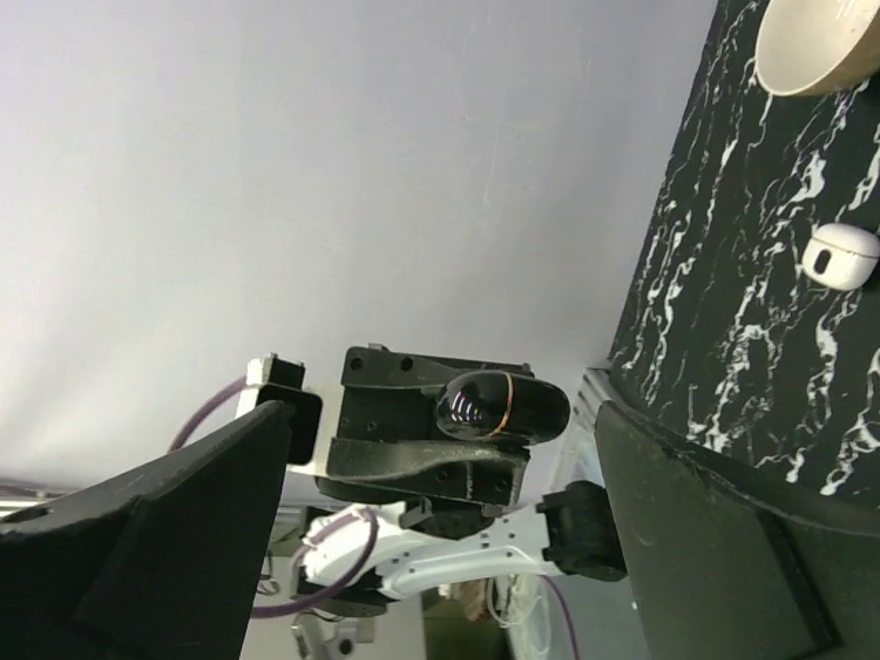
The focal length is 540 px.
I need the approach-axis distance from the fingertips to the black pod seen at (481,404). 1.9 centimeters
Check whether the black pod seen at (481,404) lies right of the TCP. yes
